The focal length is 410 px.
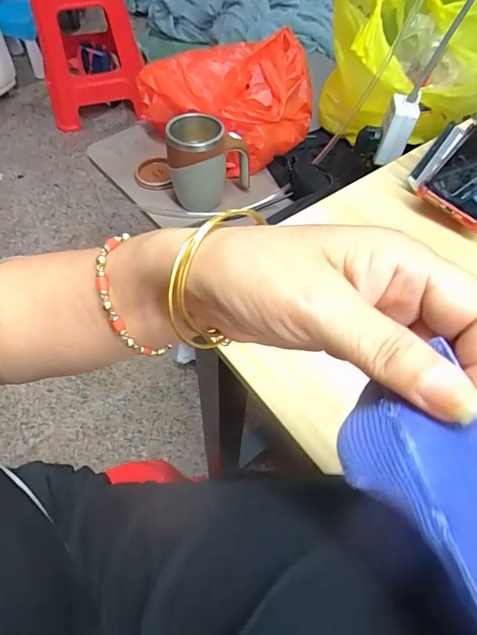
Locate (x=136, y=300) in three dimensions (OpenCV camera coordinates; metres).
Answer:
(-0.053, -0.009, 0.213)

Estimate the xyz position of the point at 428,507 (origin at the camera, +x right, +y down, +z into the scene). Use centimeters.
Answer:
(5.9, 5.9, 12.7)

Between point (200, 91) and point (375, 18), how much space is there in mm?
304

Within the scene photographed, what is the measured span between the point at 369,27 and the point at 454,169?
0.227m

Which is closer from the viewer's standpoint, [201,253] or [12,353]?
[201,253]

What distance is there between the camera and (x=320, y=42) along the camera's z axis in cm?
147.2

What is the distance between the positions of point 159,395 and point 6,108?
154.9 cm

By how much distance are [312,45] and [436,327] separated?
1.646m

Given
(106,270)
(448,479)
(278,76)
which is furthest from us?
(278,76)

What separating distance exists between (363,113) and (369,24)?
150 millimetres

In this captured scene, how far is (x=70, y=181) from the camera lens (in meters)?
1.485

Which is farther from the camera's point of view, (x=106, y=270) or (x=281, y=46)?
(x=281, y=46)

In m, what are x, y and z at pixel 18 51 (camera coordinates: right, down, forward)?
(-1.009, -1.221, 1.880)

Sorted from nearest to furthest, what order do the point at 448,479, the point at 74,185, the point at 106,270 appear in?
1. the point at 448,479
2. the point at 106,270
3. the point at 74,185

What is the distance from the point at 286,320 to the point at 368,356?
0.030 metres

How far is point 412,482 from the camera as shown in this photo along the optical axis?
0.427ft

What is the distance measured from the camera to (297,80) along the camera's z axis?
27.55 inches

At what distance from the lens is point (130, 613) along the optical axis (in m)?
0.226

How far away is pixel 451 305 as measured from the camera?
140mm

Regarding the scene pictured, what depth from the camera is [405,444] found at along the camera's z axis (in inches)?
5.25

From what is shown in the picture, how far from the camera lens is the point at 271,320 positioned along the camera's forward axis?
0.147m

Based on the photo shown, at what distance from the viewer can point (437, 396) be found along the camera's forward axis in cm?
13.0

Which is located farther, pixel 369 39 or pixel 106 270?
pixel 369 39
